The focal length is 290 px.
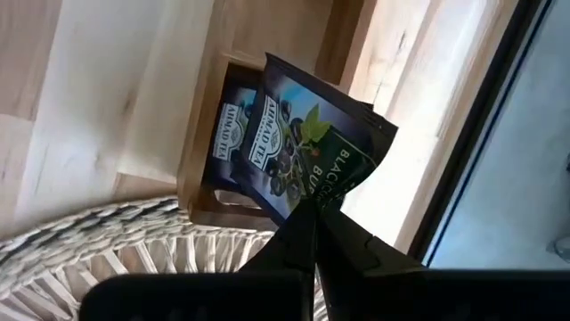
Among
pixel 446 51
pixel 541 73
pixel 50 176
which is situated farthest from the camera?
pixel 541 73

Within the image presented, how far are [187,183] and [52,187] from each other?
0.088 meters

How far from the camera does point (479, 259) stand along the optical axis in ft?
6.119

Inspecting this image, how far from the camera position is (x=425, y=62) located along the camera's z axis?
24.4cm

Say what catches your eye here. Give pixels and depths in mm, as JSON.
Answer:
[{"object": "dark navy sachet", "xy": [307, 144], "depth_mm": 109}]

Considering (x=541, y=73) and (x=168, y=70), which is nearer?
(x=168, y=70)

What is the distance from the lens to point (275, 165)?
0.120 metres

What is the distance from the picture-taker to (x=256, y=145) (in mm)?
127

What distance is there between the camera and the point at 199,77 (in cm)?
18.0

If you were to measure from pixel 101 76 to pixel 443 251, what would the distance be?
33.1cm

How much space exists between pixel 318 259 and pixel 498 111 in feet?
0.881

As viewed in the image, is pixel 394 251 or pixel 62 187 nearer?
pixel 394 251

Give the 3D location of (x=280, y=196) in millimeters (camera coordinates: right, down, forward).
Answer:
(-4, 15, 117)

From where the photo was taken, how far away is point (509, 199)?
1.793 meters

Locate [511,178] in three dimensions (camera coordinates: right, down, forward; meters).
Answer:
(1.346, 0.114, 1.746)

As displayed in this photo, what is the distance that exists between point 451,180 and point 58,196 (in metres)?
0.314

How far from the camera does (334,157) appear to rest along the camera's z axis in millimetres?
102

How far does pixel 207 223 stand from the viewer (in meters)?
0.143
